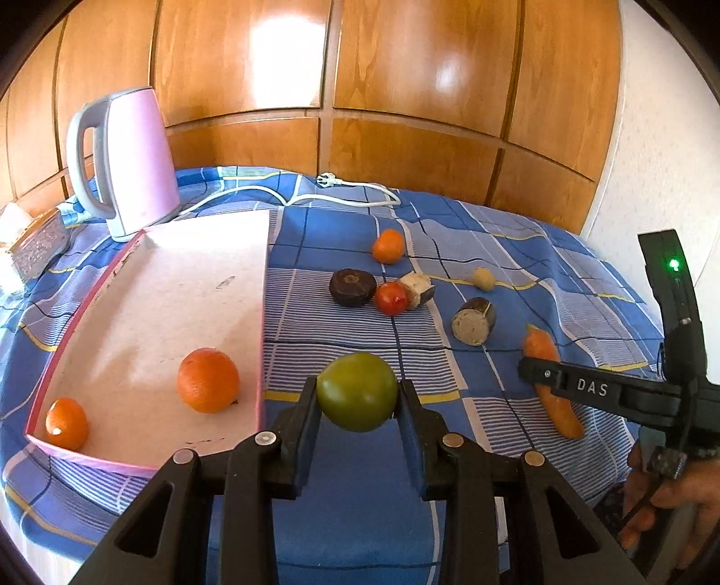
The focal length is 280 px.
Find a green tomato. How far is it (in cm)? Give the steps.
Location: (356, 386)
Edge pixels: (317, 395), (397, 389)
Size in the image = sqrt((397 - 317)**2 + (395 - 389)**2) = 80 px
Real size ~ 3.1 cm
Depth = focal length * real size / size in the image = 280 * 3.1 / 80 = 10.8 cm
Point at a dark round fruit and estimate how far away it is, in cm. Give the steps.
Location: (353, 287)
Edge pixels: (329, 283), (374, 292)
Size in the image = sqrt((374 - 329)**2 + (292 - 283)**2) = 46 px
Real size ~ 3.9 cm
Depth = focal length * real size / size in the image = 280 * 3.9 / 46 = 23.7 cm
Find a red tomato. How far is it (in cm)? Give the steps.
Location: (391, 297)
Edge pixels: (385, 283), (397, 314)
Size in the image = sqrt((397 - 385)**2 + (314 - 283)**2) = 33 px
Real size ~ 2.9 cm
Depth = focal length * real size / size in the image = 280 * 2.9 / 33 = 24.6 cm
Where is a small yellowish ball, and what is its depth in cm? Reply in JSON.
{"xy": [483, 279], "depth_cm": 28.2}
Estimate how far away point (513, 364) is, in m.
0.203
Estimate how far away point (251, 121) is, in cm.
41.1
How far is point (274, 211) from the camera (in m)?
0.348
